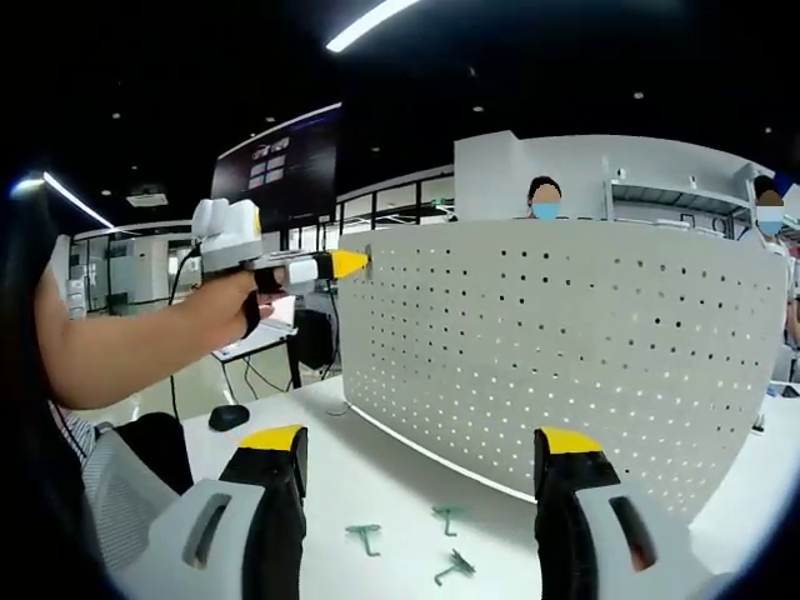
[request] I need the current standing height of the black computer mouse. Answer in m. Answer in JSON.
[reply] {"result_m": 0.032}
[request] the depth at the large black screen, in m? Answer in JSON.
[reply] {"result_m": 0.600}
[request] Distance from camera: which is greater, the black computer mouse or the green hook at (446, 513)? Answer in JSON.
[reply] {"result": "black computer mouse"}
